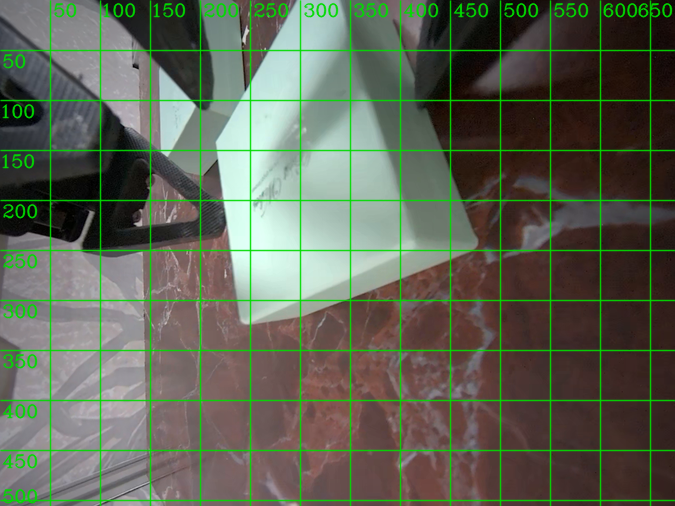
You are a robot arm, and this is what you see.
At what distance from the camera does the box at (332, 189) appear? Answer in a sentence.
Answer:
Its depth is about 8.4 centimetres.
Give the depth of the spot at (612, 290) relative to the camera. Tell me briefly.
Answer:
About 7.0 centimetres from the camera.
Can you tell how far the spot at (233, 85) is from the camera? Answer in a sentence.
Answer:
Its depth is about 19.4 centimetres.
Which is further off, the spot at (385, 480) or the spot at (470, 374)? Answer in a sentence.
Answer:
It would be the spot at (385, 480).
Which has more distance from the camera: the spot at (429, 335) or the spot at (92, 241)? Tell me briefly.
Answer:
The spot at (92, 241), by depth.
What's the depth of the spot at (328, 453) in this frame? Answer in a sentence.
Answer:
I'd say 13.4 centimetres.
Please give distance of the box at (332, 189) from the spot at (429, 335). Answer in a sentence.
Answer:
It comes to 5.7 centimetres.
